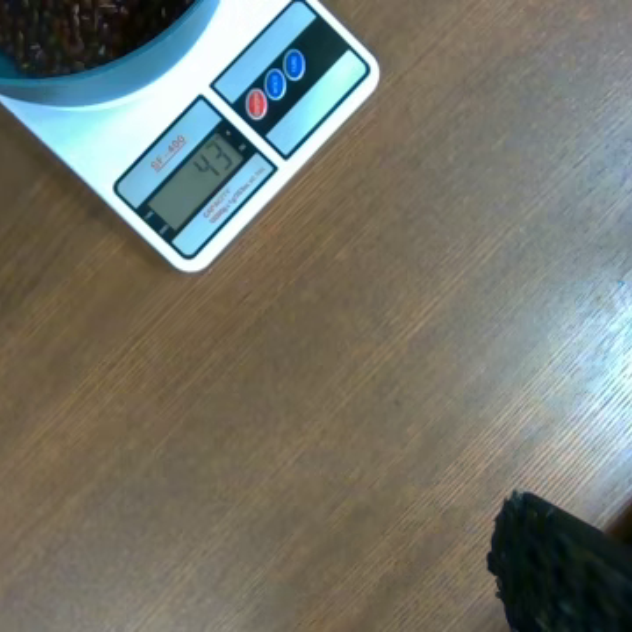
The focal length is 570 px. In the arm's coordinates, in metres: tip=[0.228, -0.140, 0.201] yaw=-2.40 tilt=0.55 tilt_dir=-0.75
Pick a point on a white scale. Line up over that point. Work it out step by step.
White scale: pixel (257, 122)
Spot straight below the gripper: (256, 415)
Error right in the picture ≈ -0.001 m
Error up in the picture ≈ 0.153 m
Picture right, in the arm's axes = (cos(yaw), sin(yaw)) = (cos(-2.40), sin(-2.40)) = (-0.737, -0.675)
Picture up, in the arm's axes = (-sin(yaw), cos(yaw)) = (0.675, -0.737)
Move = error right * picture right + error up * picture up = -0.001 * (-0.737, -0.675) + 0.153 * (0.675, -0.737) = (0.104, -0.112) m
Goal = tip + move = (0.228, -0.140) + (0.104, -0.112) = (0.332, -0.252) m
Length of the move = sqrt(0.104^2 + (-0.112)^2) = 0.153 m
Lined up to begin with (within 0.02 m)? 0.153 >= 0.02, so no
